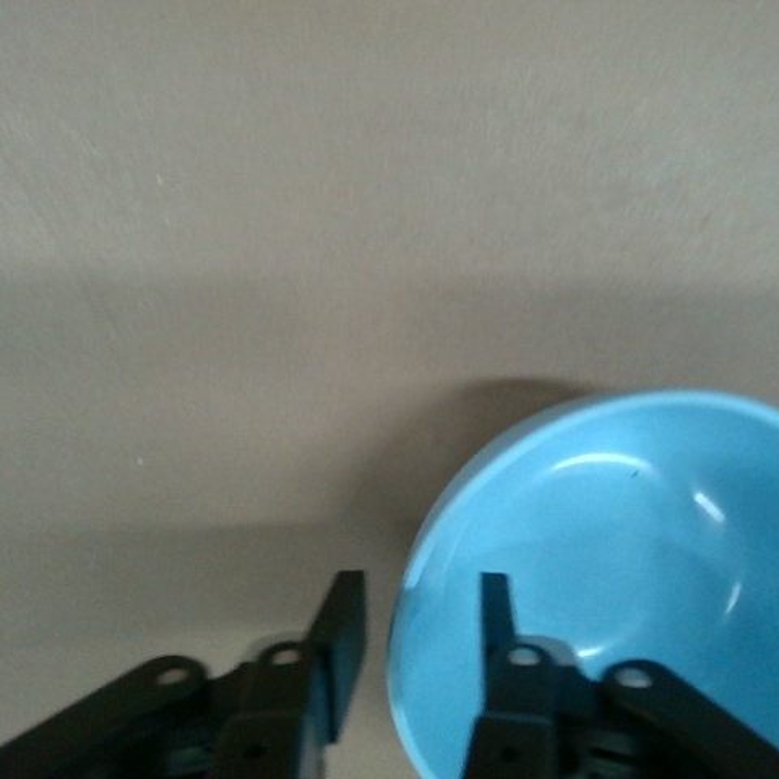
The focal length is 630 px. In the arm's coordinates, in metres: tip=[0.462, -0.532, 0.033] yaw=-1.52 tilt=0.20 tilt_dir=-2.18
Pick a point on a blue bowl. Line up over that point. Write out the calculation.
Blue bowl: pixel (666, 552)
Going straight down, the gripper lands at: (419, 632)
Gap right in the picture ≈ 0.079 m
Gap up in the picture ≈ 0.005 m
Picture right, in the arm's axes = (cos(yaw), sin(yaw)) = (cos(-1.52), sin(-1.52)) = (0.051, -0.999)
Picture up, in the arm's axes = (-sin(yaw), cos(yaw)) = (0.999, 0.051)
Move = gap right * picture right + gap up * picture up = 0.079 * (0.051, -0.999) + 0.005 * (0.999, 0.051) = (0.009, -0.079) m
Goal = tip + move = (0.462, -0.532) + (0.009, -0.079) = (0.471, -0.611) m
Distance to move = sqrt(0.009^2 + (-0.079)^2) = 0.080 m
Lined up before moving (within 0.02 m)? 0.080 >= 0.02, so no
